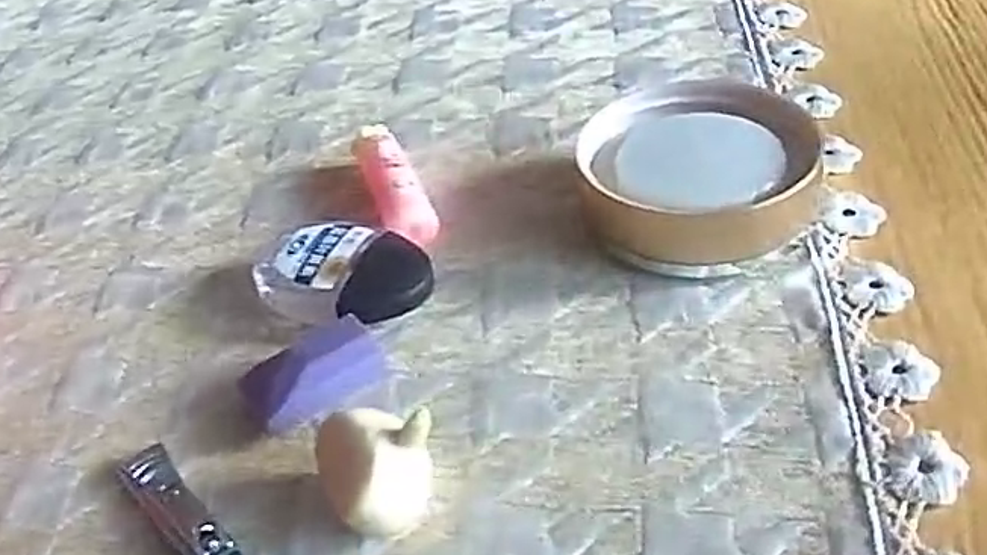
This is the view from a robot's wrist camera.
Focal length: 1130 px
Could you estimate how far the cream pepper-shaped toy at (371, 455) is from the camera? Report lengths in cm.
25.4 cm
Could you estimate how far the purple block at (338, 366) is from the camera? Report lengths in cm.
29.7 cm
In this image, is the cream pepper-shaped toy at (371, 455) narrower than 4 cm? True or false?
true
